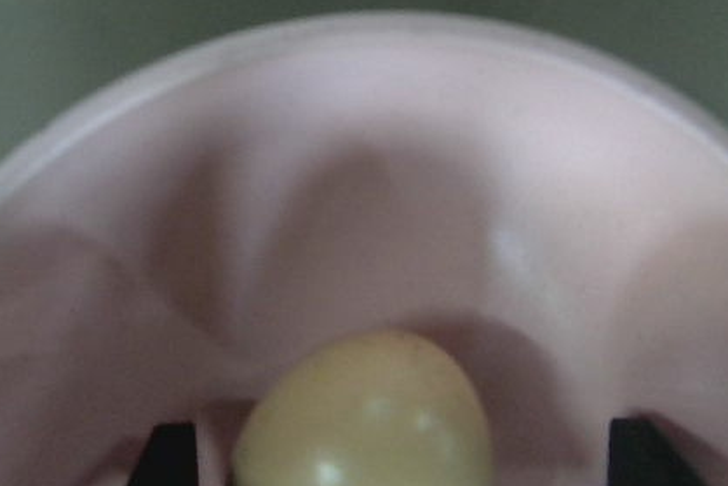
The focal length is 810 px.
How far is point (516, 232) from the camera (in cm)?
14.1
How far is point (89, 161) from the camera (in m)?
0.101
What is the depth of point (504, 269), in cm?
14.7
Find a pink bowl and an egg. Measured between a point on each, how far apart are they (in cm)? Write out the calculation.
Pink bowl: pixel (483, 185), depth ≈ 13.6 cm
Egg: pixel (363, 459), depth ≈ 11.8 cm
Offset across the image ≈ 4.5 cm
Depth offset = 13.6 - 11.8 = 1.8 cm
Straight-line distance = √(offset across the image² + depth offset²) = √(4.5² + 1.8²) = 4.8 cm
